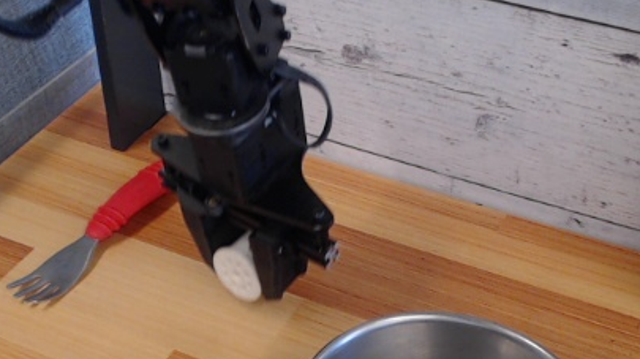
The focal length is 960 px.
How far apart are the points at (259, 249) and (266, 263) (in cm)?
0.9
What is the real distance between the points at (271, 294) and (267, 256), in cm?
3.4
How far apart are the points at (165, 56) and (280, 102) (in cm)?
5.3
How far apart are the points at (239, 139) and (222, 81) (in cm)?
2.9
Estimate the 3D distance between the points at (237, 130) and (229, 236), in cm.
10.1
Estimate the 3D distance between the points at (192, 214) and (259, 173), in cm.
5.2
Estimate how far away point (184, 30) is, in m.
0.371
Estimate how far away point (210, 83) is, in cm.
37.7
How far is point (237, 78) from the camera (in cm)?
37.3
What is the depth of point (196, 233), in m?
0.468
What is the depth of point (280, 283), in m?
0.454
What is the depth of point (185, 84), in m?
0.381
